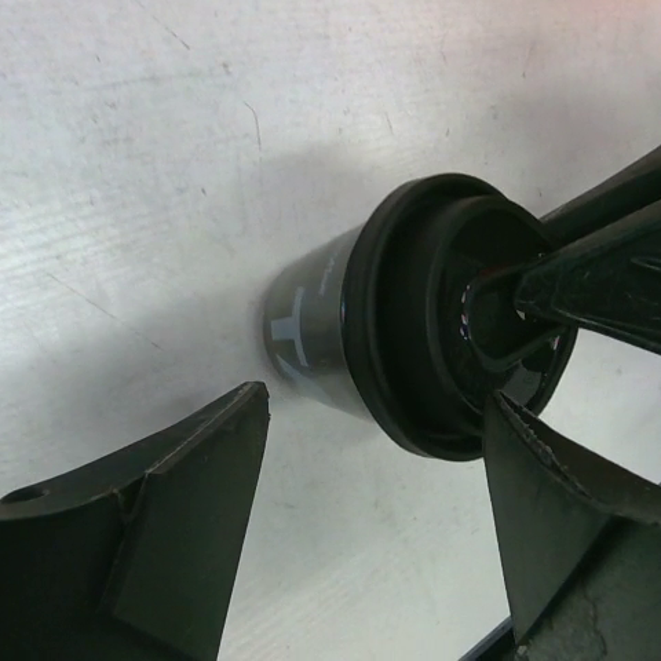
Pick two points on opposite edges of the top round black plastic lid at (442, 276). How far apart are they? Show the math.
Physical span ≈ 7.1 cm
Opposite edges: (418, 180), (481, 425)
Apparent span = √((481 − 418)² + (425 − 180)²) = 253 px
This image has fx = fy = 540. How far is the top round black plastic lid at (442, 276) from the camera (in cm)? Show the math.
Depth = focal length × physical span ÷ apparent span = 540 × 7.1 ÷ 253 = 15.2 cm
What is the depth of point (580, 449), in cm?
9.9
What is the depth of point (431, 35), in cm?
27.9
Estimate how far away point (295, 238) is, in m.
0.242
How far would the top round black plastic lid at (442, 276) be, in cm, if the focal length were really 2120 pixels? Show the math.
Depth = focal length × physical span ÷ apparent span = 2120 × 7.1 ÷ 253 = 59.5 cm
